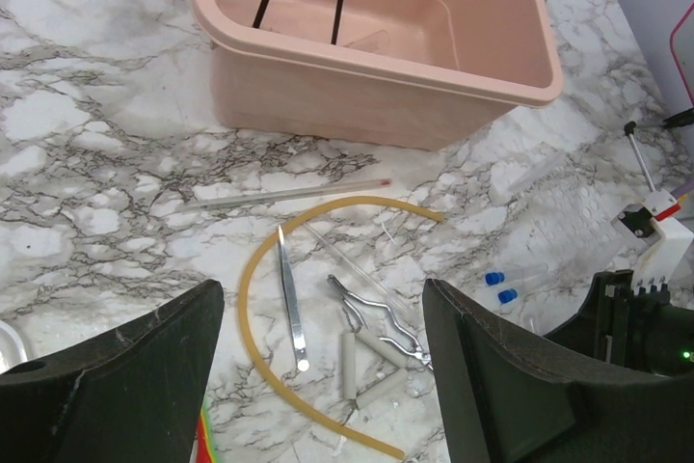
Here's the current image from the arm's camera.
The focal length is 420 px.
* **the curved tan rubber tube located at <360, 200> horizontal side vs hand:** right
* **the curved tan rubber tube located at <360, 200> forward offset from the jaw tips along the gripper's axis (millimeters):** 206
